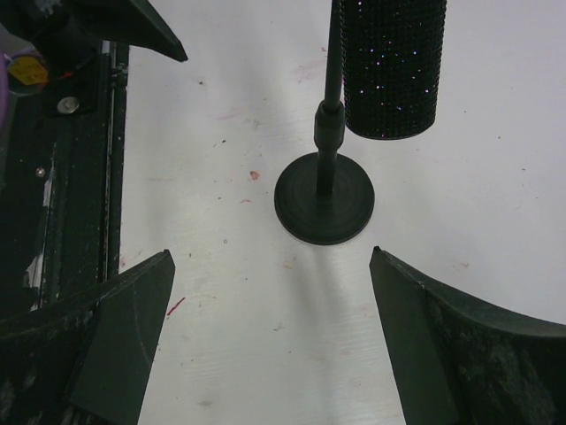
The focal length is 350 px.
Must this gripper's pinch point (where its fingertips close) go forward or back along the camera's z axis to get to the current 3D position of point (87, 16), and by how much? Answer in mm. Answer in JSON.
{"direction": "forward", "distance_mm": 61}

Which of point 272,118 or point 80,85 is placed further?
point 80,85

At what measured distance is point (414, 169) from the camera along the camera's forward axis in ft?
1.309

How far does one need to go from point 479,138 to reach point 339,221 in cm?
20.6

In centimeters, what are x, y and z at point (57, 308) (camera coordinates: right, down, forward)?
(-5.8, 2.4, 8.8)

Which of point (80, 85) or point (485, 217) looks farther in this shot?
point (80, 85)

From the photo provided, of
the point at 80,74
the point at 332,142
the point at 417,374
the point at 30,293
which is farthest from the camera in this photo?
the point at 80,74

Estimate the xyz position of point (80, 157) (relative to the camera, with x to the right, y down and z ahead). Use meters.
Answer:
(-0.259, -0.072, 0.434)

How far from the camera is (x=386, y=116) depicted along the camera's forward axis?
13.7cm

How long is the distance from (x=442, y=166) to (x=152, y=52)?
428 millimetres

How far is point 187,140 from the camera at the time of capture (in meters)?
0.433

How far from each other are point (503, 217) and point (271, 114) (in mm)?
293

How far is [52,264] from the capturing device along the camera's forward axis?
0.376 metres

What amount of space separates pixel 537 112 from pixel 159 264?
48.3 centimetres

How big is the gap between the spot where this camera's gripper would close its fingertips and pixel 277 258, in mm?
217

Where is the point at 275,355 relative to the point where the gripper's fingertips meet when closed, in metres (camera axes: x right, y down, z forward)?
(-0.003, 0.113, 0.177)

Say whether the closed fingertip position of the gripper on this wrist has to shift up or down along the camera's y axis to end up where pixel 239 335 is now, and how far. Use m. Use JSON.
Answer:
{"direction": "down", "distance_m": 0.097}

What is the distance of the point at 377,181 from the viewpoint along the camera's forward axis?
1.296 feet

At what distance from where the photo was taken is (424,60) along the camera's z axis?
0.126 m

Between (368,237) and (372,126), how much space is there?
240 millimetres

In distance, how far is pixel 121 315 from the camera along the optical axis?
102 mm

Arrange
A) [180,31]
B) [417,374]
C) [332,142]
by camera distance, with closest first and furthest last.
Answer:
1. [417,374]
2. [332,142]
3. [180,31]

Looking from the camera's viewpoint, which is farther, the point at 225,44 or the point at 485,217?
the point at 225,44

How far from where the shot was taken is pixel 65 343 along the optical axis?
76mm

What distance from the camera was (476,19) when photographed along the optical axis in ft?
1.615

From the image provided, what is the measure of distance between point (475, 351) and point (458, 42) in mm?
527

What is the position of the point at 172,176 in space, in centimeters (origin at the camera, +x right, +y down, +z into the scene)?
(-13.4, -4.5, 41.3)
